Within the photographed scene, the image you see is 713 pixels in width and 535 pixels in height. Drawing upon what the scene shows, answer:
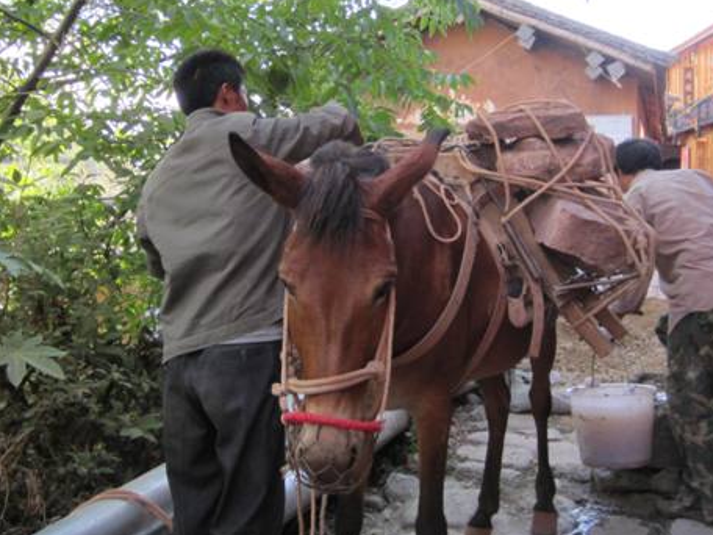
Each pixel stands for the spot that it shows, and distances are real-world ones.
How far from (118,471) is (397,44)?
2931 mm

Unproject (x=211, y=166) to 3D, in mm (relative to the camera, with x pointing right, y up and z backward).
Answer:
(-525, 368, -2986)

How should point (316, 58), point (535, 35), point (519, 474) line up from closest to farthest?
point (316, 58)
point (519, 474)
point (535, 35)

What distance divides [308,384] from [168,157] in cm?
115

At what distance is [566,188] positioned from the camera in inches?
152

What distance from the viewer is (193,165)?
3.02 metres

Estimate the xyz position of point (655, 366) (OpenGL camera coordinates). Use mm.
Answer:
(3119, -1018, -8825)

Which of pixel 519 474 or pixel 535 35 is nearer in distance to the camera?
pixel 519 474

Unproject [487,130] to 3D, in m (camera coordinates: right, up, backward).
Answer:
(0.63, 0.66, -3.94)

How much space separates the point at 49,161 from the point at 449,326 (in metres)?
2.82

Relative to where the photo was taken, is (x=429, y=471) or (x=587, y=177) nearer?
(x=429, y=471)

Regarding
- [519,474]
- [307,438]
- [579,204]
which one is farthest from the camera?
[519,474]

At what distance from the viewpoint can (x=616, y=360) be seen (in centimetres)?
908

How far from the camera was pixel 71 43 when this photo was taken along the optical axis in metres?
4.36

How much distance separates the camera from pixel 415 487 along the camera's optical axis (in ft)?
16.6

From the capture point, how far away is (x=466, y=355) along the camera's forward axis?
348cm

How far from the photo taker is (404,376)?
10.6ft

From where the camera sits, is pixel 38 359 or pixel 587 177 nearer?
pixel 38 359

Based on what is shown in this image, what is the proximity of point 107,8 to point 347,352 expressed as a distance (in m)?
2.86

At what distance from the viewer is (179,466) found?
3139 millimetres

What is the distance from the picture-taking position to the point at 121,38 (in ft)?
14.1

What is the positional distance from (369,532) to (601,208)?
81.4 inches

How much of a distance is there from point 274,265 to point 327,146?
1.70 ft
